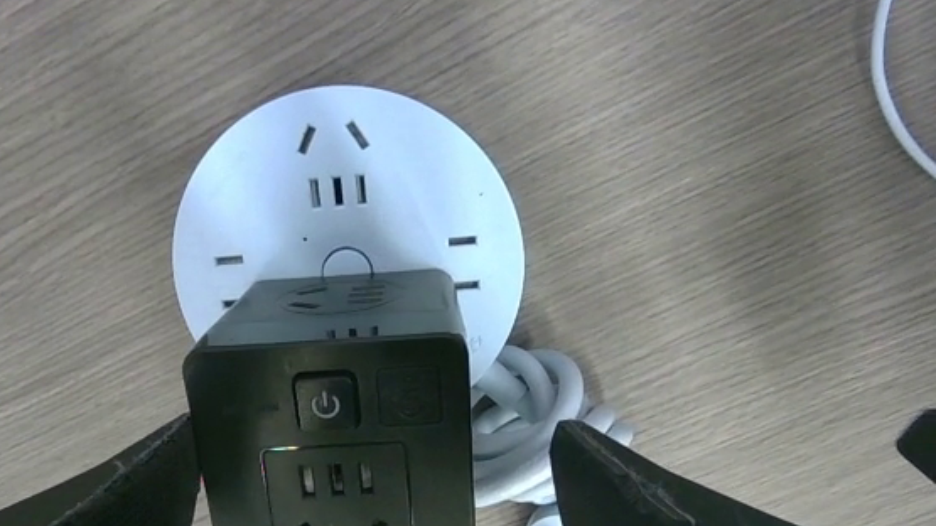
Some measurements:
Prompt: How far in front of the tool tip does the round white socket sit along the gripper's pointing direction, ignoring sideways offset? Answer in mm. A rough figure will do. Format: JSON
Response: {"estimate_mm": 70}

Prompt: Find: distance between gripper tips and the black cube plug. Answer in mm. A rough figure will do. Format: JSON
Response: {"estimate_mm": 18}

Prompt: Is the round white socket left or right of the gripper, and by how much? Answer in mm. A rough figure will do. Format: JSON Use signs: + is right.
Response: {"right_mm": -10}

